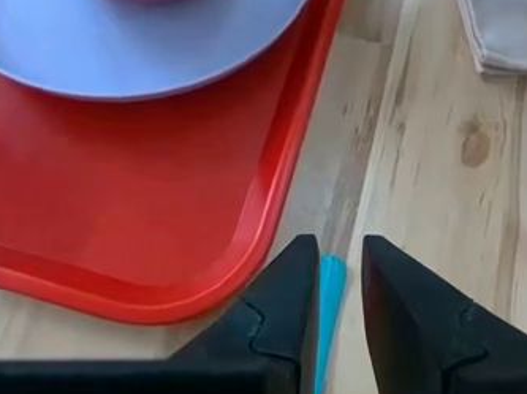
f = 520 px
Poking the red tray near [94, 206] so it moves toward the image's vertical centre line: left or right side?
Left.
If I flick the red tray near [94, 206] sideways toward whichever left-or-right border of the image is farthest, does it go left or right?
Right.
